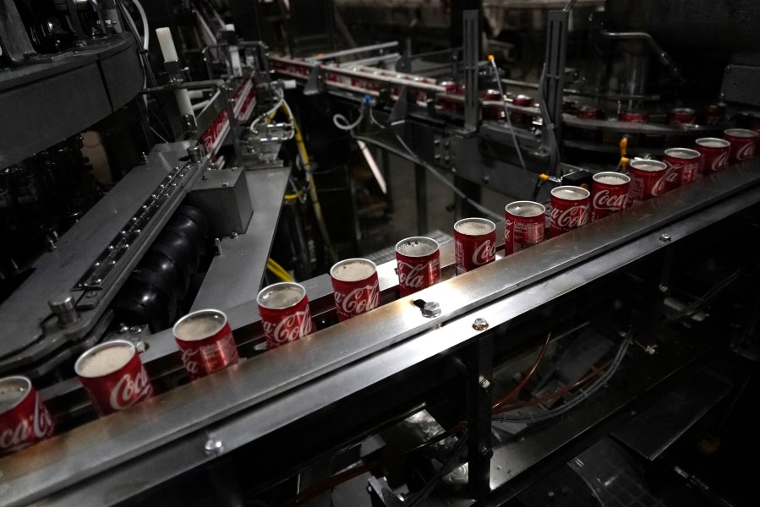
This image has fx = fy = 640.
The camera depth at the coca-cola can near 113,376 is 0.631m.
Comparing the metal support post near 479,415 with the metal panel near 246,248, the nearer to the camera is the metal support post.
The estimated width of the coca-cola can near 113,376 is 0.068m.
